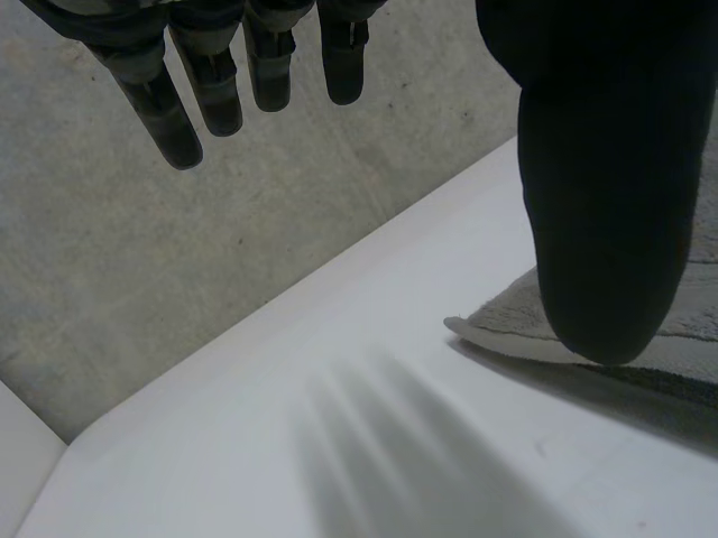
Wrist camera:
is the camera less than 30cm away from the spot at pixel x=360, y=181
no

Could you estimate how far the spot at pixel x=666, y=420 is from the camera?
17.9cm

From the camera, how far is the spot at pixel x=264, y=127?
63.2cm

Estimate how far from the lens the spot at pixel x=580, y=404 is.
20.9cm

Give me the depth of the spot at pixel x=314, y=330.
47.5cm

Order the spot at pixel x=85, y=319 and the spot at pixel x=411, y=319 by distance to the camera: which is closest?
the spot at pixel x=411, y=319

